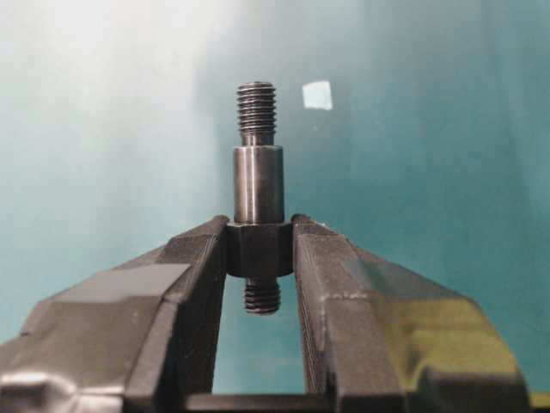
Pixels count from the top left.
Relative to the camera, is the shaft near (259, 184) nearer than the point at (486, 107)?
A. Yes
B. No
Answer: A
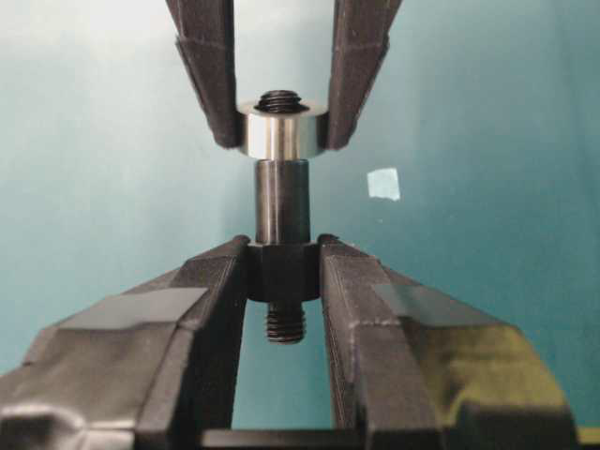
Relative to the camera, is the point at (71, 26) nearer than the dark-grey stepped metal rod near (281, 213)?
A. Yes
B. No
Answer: B
